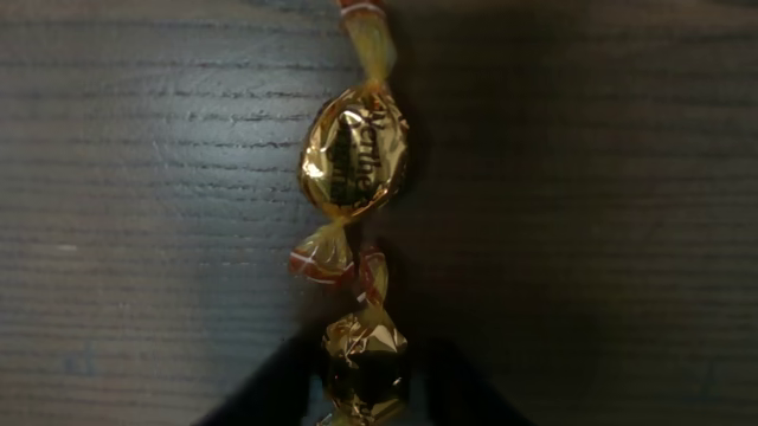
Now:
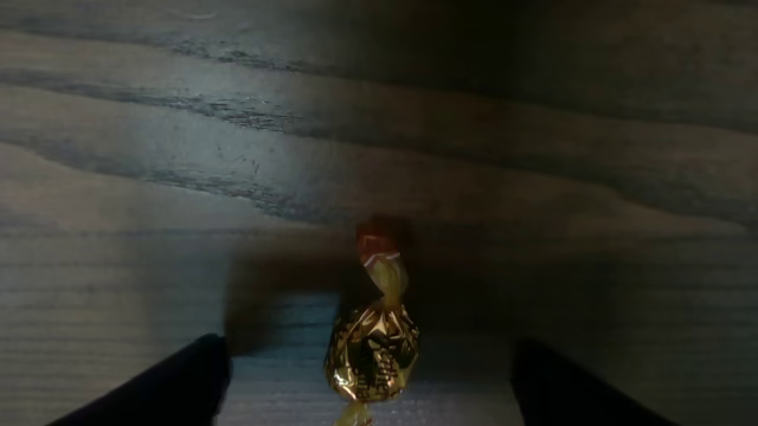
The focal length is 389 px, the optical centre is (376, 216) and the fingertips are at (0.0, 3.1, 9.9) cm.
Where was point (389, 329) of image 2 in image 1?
[372, 108]
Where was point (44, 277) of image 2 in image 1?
out of view
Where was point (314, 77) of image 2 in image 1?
out of view
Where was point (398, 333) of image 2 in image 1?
[382, 110]
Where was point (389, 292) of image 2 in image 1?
[372, 66]
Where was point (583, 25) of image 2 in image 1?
out of view
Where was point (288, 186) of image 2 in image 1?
out of view
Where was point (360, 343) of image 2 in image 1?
[337, 117]
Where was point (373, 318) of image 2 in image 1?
[354, 95]
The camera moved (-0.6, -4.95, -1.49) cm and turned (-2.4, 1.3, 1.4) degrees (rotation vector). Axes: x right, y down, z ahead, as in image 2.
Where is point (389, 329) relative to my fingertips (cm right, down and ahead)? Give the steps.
Match in image 1: (372, 108)
Lens distortion: small
Corrected for the turn = (372, 108) rotated by (2.4, -1.3, -1.4) degrees = (360, 90)
Disparity in y = 90 − 329 = -239 px
Pixels from centre = 90 − 216 = -126 px
Depth = (focal length × move down − pixels from centre × move ahead) / disparity = (389 × (-4.95) − (-126) × (-1.49)) / (-239) = (-1925.55 − 187.74) / (-239) = -2113.29 / (-239) = 8.8 cm
Right of the camera = (x − centre x) × depth / focal length = (389 − 376) × 8.8 / 389 = 0.3 cm
Down from the camera = (y − centre y) × depth / focal length = (329 − 216) × 8.8 / 389 = 2.6 cm
Offset = (right, down, depth) − fingertips = (0.3, 2.6, 8.8) − (0.0, 3.1, 9.9) = (0.3, -0.5, -1.1) cm
Between the fingers? yes
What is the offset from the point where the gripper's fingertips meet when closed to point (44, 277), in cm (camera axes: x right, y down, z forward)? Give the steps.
Match in image 1: out of view, so can't triangulate
Depth by eye ≈ 9.8 cm
Right of the camera = (x − centre x) × depth / focal length = (44 − 376) × 9.8 / 389 = -8.4 cm
Down from the camera = (y − centre y) × depth / focal length = (277 − 216) × 9.8 / 389 = 1.5 cm
Offset = (right, down, depth) − fingertips = (-8.4, 1.5, 9.8) − (0.0, 3.1, 9.9) = (-8.4, -1.6, -0.1) cm
Between the fingers? no
